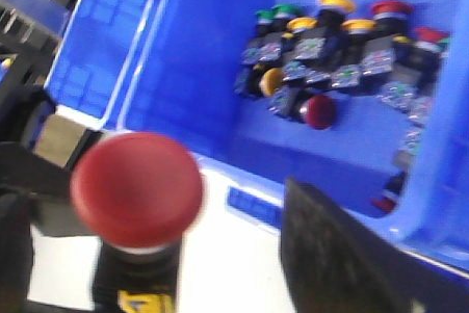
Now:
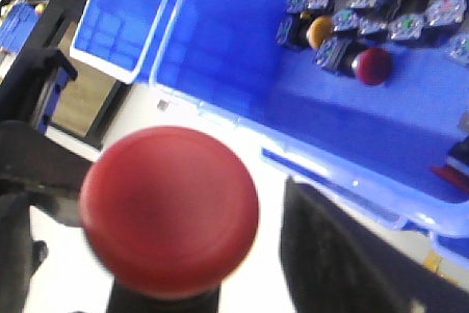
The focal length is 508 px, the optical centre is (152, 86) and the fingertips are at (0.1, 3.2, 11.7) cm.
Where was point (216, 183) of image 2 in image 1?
[175, 170]
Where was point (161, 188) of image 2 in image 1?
[132, 173]
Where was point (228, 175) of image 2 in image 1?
[183, 165]
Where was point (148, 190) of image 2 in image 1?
[124, 176]
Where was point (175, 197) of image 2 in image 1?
[145, 180]
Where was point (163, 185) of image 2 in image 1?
[133, 170]
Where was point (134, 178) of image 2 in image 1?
[114, 168]
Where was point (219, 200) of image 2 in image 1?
[175, 179]
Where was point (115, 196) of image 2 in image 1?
[100, 180]
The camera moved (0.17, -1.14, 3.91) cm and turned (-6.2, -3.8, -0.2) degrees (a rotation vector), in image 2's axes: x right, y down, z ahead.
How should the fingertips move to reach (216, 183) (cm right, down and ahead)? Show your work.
In image 1: (175, 170)
Lens distortion: small
Corrected for the turn = (175, 170) rotated by (6.2, 3.8, 0.2) degrees = (208, 115)
Shift in y = 115 - 183 = -68 px
Pixels from centre = 115 - 86 = 29 px
Depth = (focal length * move down - pixels from centre * move ahead) / shift = (508 * (-1.14) - 29 * 3.91) / (-68) = (-579.12 - 113.39) / (-68) = -692.51 / (-68) = 10.2 cm
Right of the camera = (x - centre x) * depth / focal length = (216 - 152) * 10.2 / 508 = 1.3 cm
Down from the camera = (y - centre y) * depth / focal length = (183 - 86) * 10.2 / 508 = 1.9 cm
From the fingertips = (right, down, depth) - fingertips = (1.3, 1.9, 10.2) - (0.1, 3.2, 11.7) = (1.2, -1.3, -1.5) cm
Is that point where the fingertips would close? maybe
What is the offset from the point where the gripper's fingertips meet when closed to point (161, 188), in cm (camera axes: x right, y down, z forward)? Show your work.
In image 1: (132, 173)
Lens distortion: small
Corrected for the turn = (132, 173) rotated by (6.2, 3.8, 0.2) degrees = (166, 117)
Shift in y = 117 - 188 = -71 px
Pixels from centre = 117 - 86 = 31 px
Depth = (focal length * move down - pixels from centre * move ahead) / shift = (508 * (-1.14) - 31 * 3.91) / (-71) = (-579.12 - 121.21) / (-71) = -700.33 / (-71) = 9.9 cm
Right of the camera = (x - centre x) * depth / focal length = (161 - 152) * 9.9 / 508 = 0.2 cm
Down from the camera = (y - centre y) * depth / focal length = (188 - 86) * 9.9 / 508 = 2.0 cm
From the fingertips = (right, down, depth) - fingertips = (0.2, 2.0, 9.9) - (0.1, 3.2, 11.7) = (0.1, -1.2, -1.8) cm
Is that point where the fingertips would close? maybe
